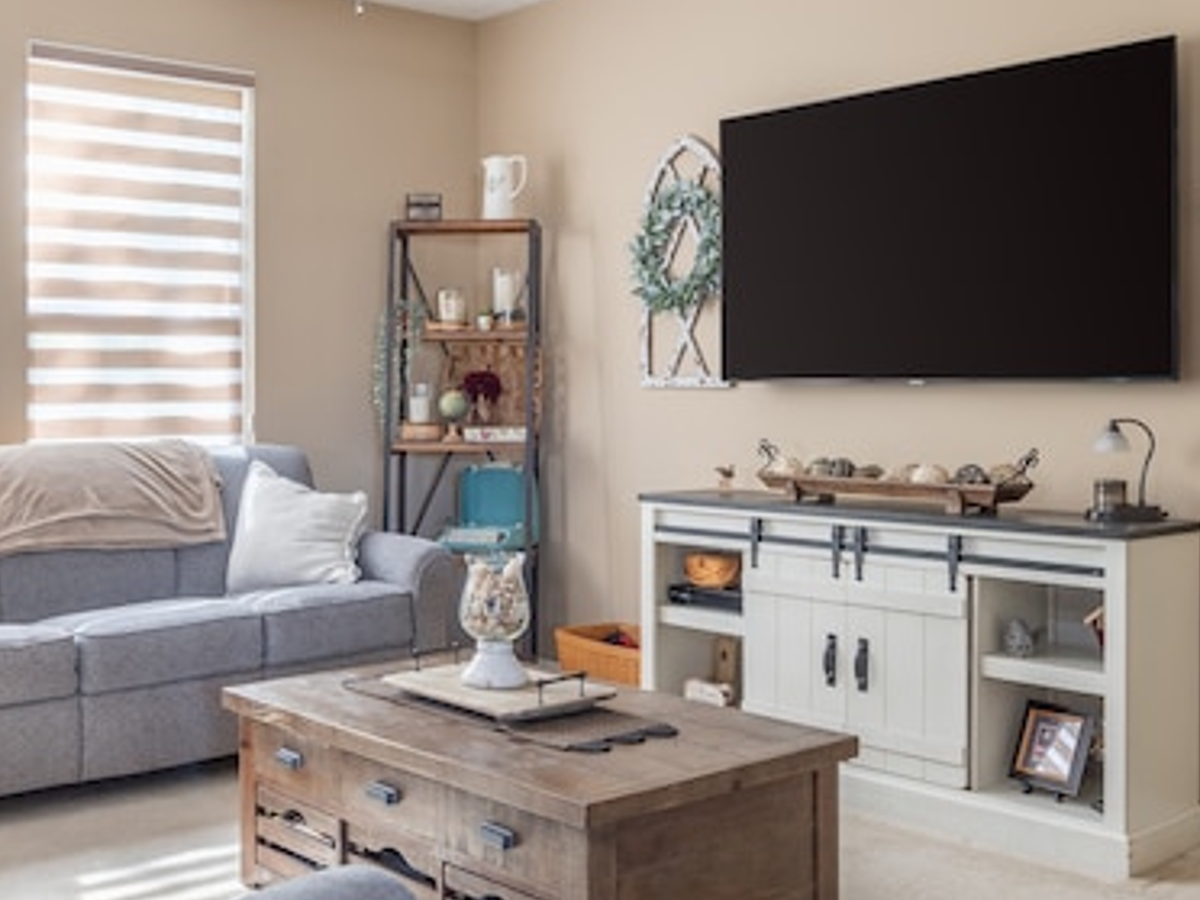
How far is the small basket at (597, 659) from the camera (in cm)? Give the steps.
Endpoints: (555, 653), (640, 653)
Actual size ≈ 30.5 cm
Size in the image = 640 - 555 = 85 px
Focal length ≈ 1420 px
Depth = focal length · actual size / size in the image = 1420 · 30.5 / 85 = 509.5 cm
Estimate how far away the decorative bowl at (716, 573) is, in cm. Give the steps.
Endpoints: (683, 570), (741, 570)
Actual size ≈ 18.6 cm
Size in the image = 741 - 683 = 58 px
Depth = focal length · actual size / size in the image = 1420 · 18.6 / 58 = 455.4 cm
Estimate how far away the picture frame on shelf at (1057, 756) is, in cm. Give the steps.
Endpoints: (1055, 704), (1032, 792)
Actual size ≈ 23.5 cm
Size in the image = √((1055 - 1032)² + (792 - 704)²) = 91 px
Depth = focal length · actual size / size in the image = 1420 · 23.5 / 91 = 366.7 cm
